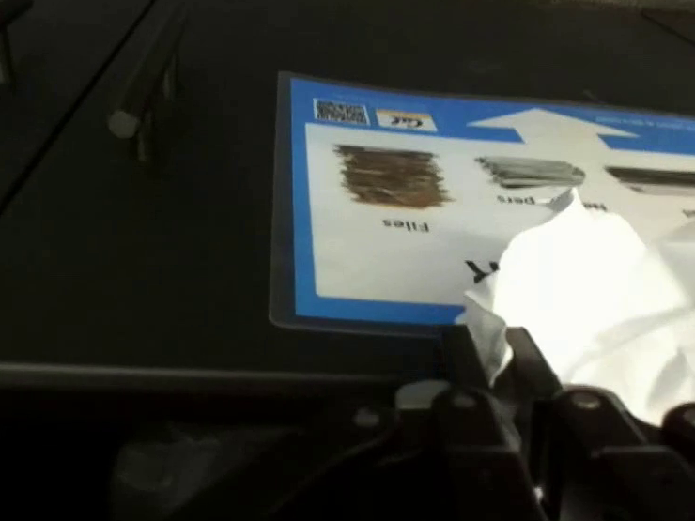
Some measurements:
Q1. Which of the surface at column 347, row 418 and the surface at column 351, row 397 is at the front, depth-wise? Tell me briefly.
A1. Should be the surface at column 347, row 418.

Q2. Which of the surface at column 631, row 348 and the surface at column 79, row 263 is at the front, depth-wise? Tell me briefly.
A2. Should be the surface at column 631, row 348.

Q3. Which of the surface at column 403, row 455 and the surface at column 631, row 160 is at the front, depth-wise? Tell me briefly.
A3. Should be the surface at column 403, row 455.

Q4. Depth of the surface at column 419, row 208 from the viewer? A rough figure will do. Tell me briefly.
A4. It's about 27 centimetres away.

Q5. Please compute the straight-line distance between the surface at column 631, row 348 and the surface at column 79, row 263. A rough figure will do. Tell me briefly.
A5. Roughly 16 centimetres in a straight line.

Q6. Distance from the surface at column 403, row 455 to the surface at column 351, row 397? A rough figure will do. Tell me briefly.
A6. Around 7 centimetres, point to point.

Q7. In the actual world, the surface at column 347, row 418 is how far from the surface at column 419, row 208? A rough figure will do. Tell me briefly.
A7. It comes to 16 centimetres.

